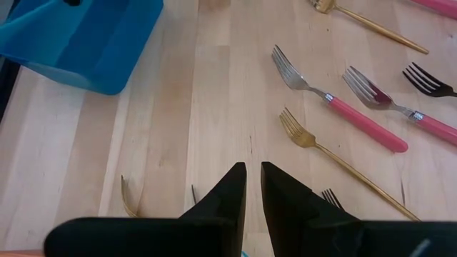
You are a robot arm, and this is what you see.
Scanning the image from left to right, is the gold utensil seen at (303, 138) passed before the gold handle seen at (376, 28)?
yes
Copying the photo's arrangement of the gold utensil seen at (303, 138) and the pink-handled fork seen at (373, 97) onto a shelf, which side would the gold utensil seen at (303, 138) occupy, right or left?
left
Which word, right or left, makes 'the gold handle seen at (376, 28) is not to the ___ of the gripper' false from the camera's view?
right
If detections are sorted by top-left-origin y in descending order, which comes first, the gold handle seen at (376, 28) or the gold utensil seen at (303, 138)?
the gold utensil
If the robot's rightward approach in the camera view was meant to end in line with the pink-handled fork seen at (373, 97), which error did it make, stopped short or overshot?
stopped short
